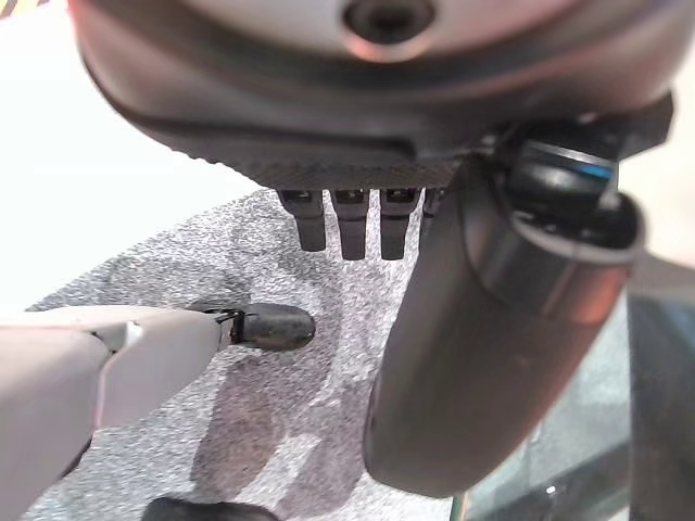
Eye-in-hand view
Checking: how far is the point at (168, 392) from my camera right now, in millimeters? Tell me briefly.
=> The depth of the point at (168, 392) is 250 mm.
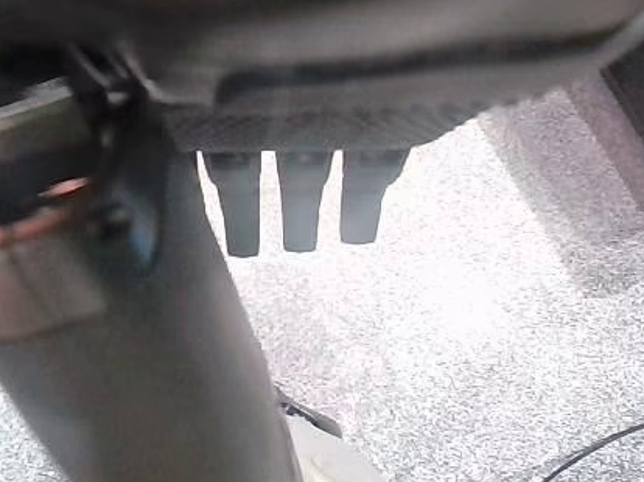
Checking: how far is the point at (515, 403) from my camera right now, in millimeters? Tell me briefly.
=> The depth of the point at (515, 403) is 559 mm.
